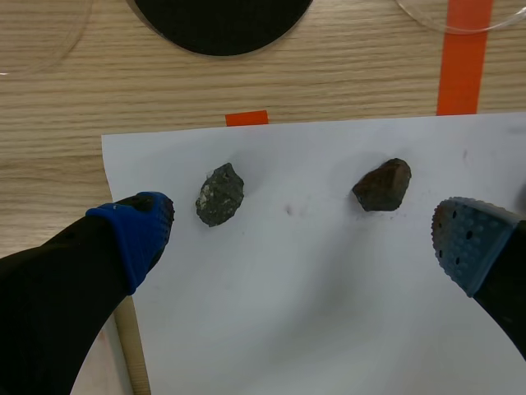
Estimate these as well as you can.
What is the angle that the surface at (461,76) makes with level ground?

1 degree

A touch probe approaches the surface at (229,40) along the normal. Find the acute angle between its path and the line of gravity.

4 degrees

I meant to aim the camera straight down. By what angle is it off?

17 degrees

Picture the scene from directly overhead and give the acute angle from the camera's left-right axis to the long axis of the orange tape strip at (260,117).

5 degrees

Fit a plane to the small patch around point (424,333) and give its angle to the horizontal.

0 degrees

